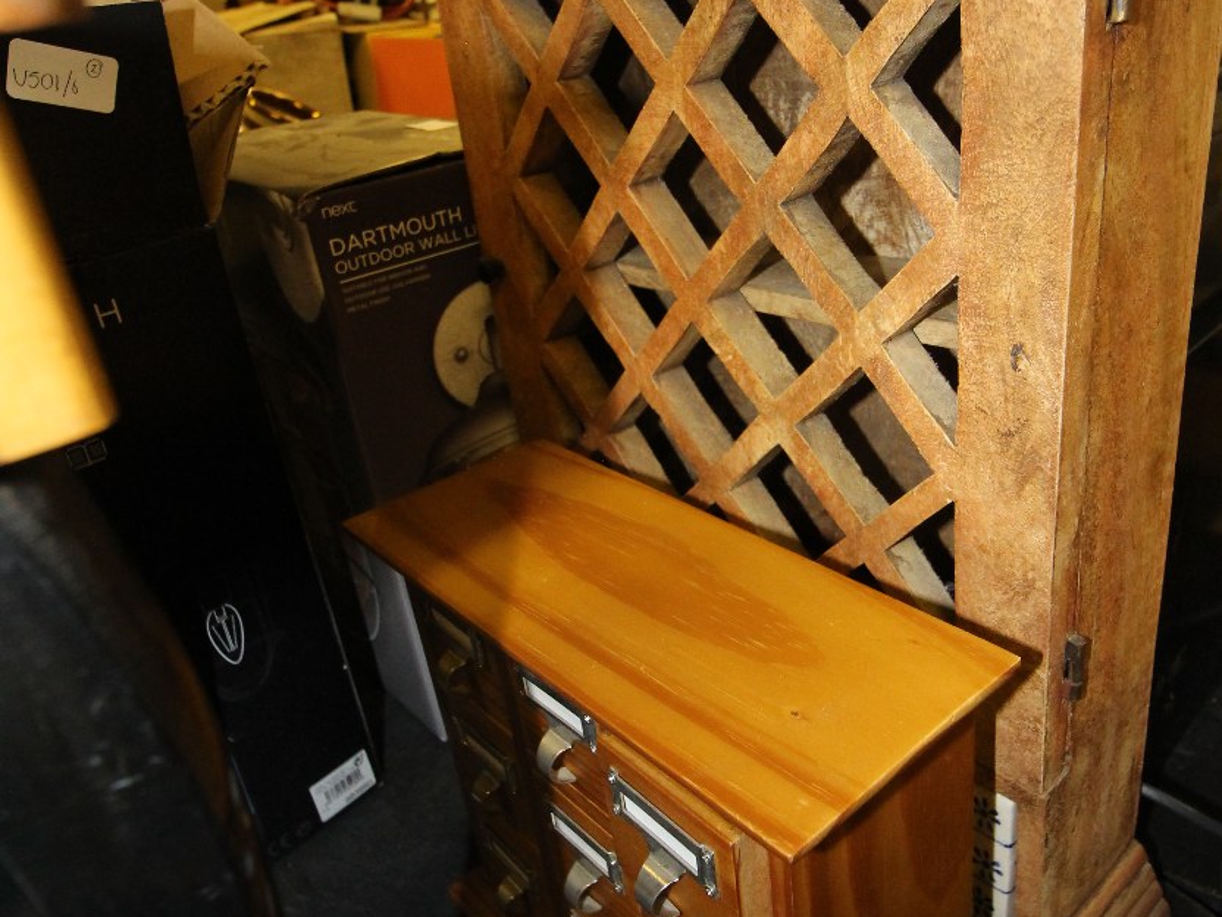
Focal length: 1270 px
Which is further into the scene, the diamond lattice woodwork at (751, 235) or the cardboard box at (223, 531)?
The cardboard box, I'd say.
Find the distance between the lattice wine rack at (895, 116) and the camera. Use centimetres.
Depth: 49.0 centimetres.
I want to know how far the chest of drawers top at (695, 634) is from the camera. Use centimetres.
Close to 53.0 centimetres.
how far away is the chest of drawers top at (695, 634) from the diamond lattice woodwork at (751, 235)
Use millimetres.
About 176 millimetres apart.
